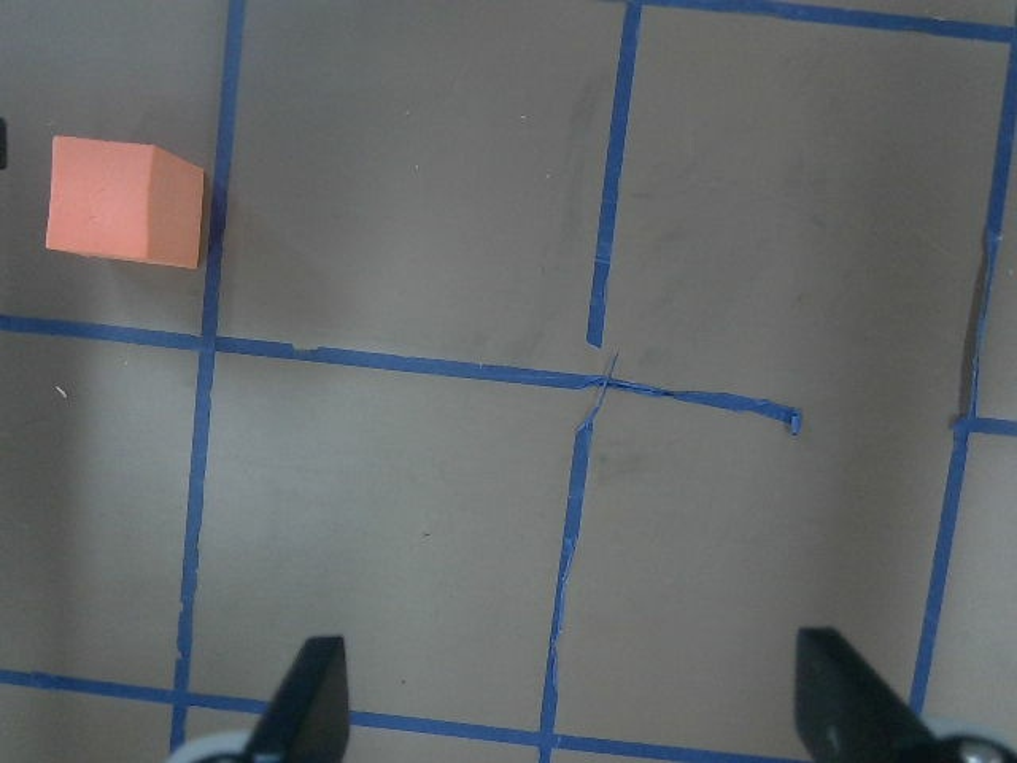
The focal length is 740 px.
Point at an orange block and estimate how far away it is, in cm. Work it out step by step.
Position in the image: (124, 199)
Edges: (120, 257), (131, 143)
Apparent size = √((131 − 120)² + (257 − 143)²) = 115 px
True size ≈ 6.2 cm
Depth = focal length × true size ÷ apparent size = 740 × 6.2 ÷ 115 = 39.9 cm
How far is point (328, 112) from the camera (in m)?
0.456
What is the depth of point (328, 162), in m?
0.458
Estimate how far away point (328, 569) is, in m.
0.482
